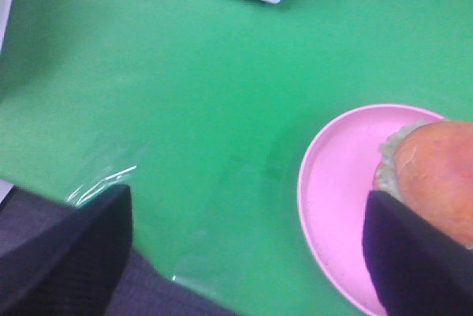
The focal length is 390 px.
Q1. How far must the arm move sideways so the gripper is aligned with the fist-sized round burger seen at x=449, y=178 (millimeters)? Count right as positive.
A1. 155

Q2. how far till the fingertips are even with the fist-sized round burger seen at x=449, y=178
[millimeters]
A2. 163

